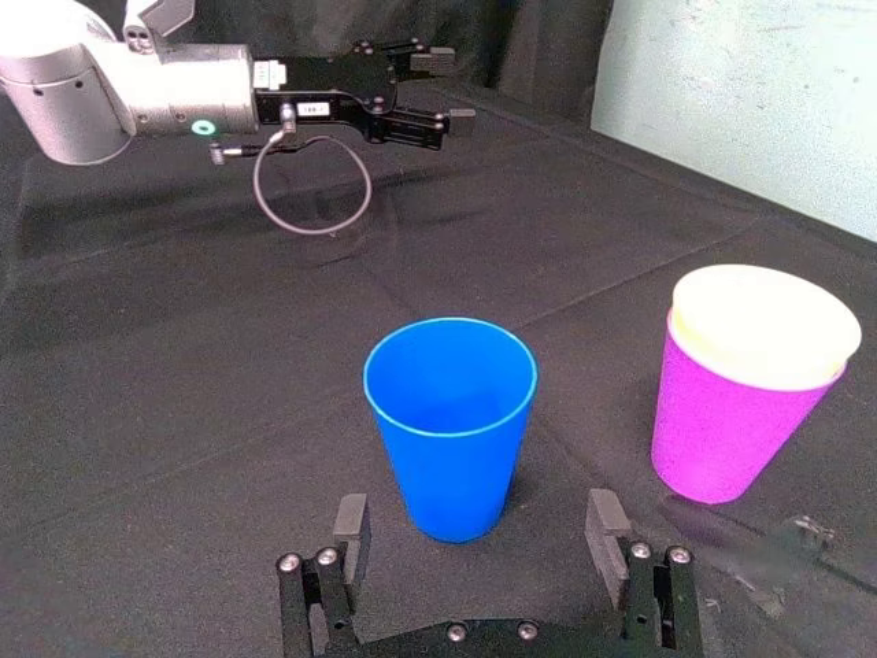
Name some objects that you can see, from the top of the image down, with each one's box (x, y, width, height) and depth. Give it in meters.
- blue cup: [363, 318, 174, 225], 0.244 m
- purple cup: [652, 330, 191, 173], 0.211 m

